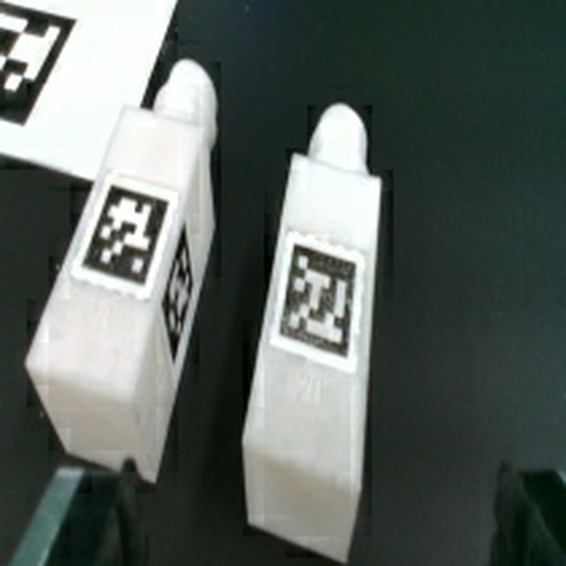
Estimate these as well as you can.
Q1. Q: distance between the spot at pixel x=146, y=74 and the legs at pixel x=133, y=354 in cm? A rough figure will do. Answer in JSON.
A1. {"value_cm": 11}

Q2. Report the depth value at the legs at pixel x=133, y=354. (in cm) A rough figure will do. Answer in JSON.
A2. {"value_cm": 12}

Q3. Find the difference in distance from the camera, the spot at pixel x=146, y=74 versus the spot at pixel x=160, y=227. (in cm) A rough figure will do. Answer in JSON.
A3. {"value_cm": 7}

